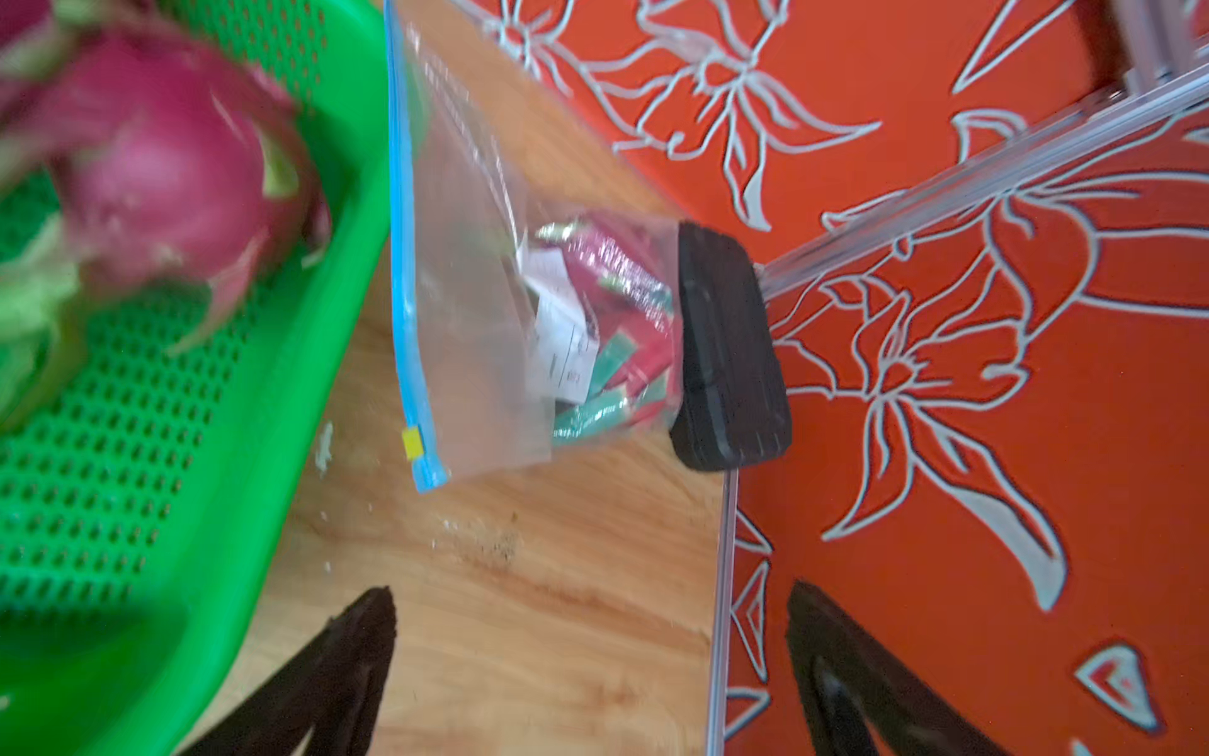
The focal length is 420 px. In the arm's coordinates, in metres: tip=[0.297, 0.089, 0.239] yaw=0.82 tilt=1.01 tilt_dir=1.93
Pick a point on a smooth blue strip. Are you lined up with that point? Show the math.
Smooth blue strip: pixel (430, 474)
Spot straight below the gripper: (387, 575)
Offset right in the picture ≈ -0.008 m (measured parallel to the ground, though from here the point appears right of the landing spot)
Offset up in the picture ≈ 0.046 m
Picture right, in the arm's axes = (cos(yaw), sin(yaw)) = (cos(0.82), sin(0.82)) = (0.682, 0.731)
Picture up, in the arm's axes = (-sin(yaw), cos(yaw)) = (-0.731, 0.682)
Move = offset right × picture right + offset up × picture up = -0.008 × (0.682, 0.731) + 0.046 × (-0.731, 0.682) = (-0.039, 0.026) m
Target = tip + move = (0.297, 0.089) + (-0.039, 0.026) = (0.258, 0.115) m
Length of the move = √((-0.039)² + 0.026²) = 0.047 m
Lined up (within 0.02 m)? 0.047 ≥ 0.02, so no
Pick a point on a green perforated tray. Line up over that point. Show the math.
Green perforated tray: pixel (148, 476)
Spot straight below the gripper: (387, 575)
Offset right in the picture ≈ -0.124 m
Offset up in the picture ≈ 0.045 m
Picture right, in the arm's axes = (cos(yaw), sin(yaw)) = (cos(0.82), sin(0.82)) = (0.682, 0.731)
Picture up, in the arm's axes = (-sin(yaw), cos(yaw)) = (-0.731, 0.682)
Move = offset right × picture right + offset up × picture up = -0.124 × (0.682, 0.731) + 0.045 × (-0.731, 0.682) = (-0.117, -0.060) m
Target = tip + move = (0.297, 0.089) + (-0.117, -0.060) = (0.180, 0.029) m
Length of the move = √((-0.117)² + (-0.060)²) = 0.131 m
Lined up before moving (within 0.02 m)? 0.131 ≥ 0.02, so no
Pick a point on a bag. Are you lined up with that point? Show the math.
Bag: pixel (535, 287)
Spot straight below the gripper: (387, 575)
Offset right in the picture ≈ 0.051 m
Offset up in the picture ≈ 0.178 m
Picture right, in the arm's axes = (cos(yaw), sin(yaw)) = (cos(0.82), sin(0.82)) = (0.682, 0.731)
Picture up, in the arm's axes = (-sin(yaw), cos(yaw)) = (-0.731, 0.682)
Move = offset right × picture right + offset up × picture up = 0.051 × (0.682, 0.731) + 0.178 × (-0.731, 0.682) = (-0.095, 0.159) m
Target = tip + move = (0.297, 0.089) + (-0.095, 0.159) = (0.202, 0.248) m
Length of the move = √((-0.095)² + 0.159²) = 0.185 m
Lined up (within 0.02 m)? 0.185 ≥ 0.02, so no
